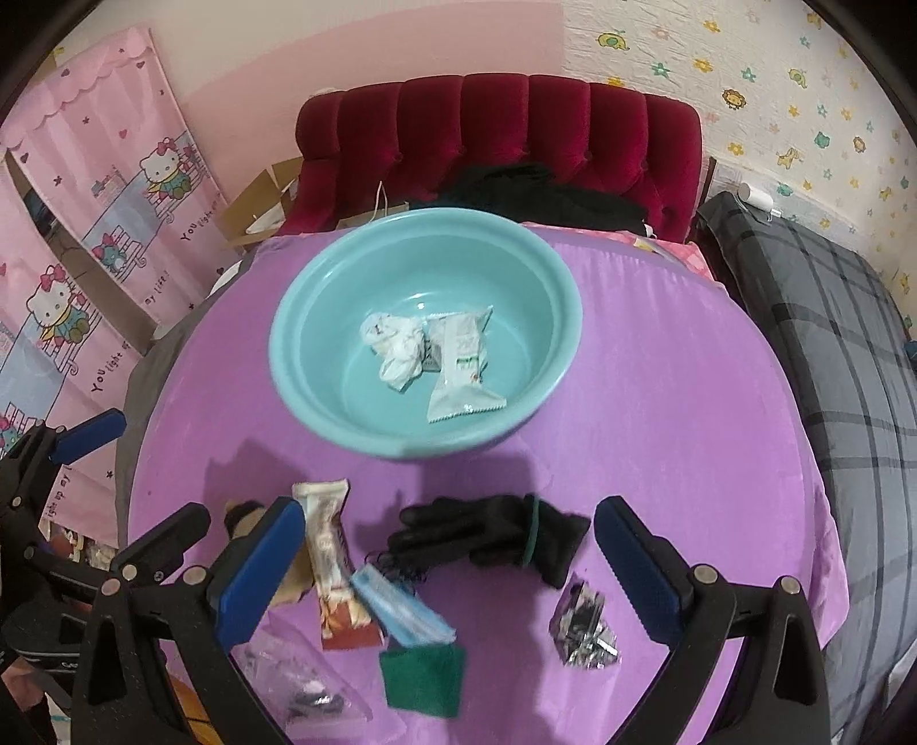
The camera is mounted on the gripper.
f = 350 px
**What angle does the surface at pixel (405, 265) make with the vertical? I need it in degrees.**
26

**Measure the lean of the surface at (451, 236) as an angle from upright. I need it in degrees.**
31

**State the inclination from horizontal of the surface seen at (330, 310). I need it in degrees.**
69

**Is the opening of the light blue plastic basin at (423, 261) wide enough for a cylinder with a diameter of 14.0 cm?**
Yes.

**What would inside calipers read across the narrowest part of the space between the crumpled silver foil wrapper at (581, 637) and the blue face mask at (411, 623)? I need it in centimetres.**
7.6

